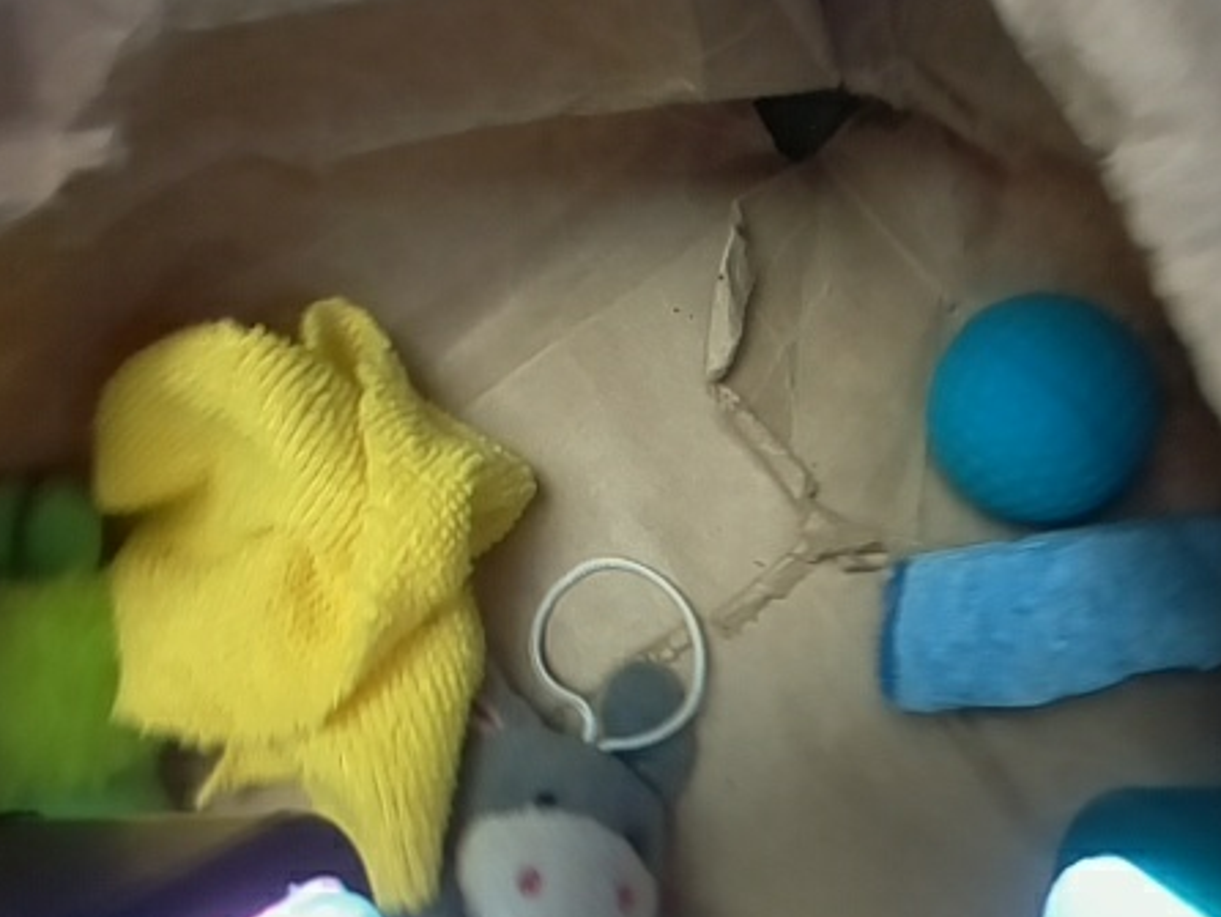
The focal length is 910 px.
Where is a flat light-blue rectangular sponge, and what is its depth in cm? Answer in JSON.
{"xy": [1069, 611], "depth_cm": 15.0}
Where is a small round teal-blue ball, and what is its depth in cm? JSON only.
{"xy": [1038, 406], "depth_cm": 15.3}
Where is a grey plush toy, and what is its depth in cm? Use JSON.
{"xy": [554, 880], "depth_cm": 13.1}
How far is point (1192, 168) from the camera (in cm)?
8.1
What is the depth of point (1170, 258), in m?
0.083
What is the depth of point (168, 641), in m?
0.134
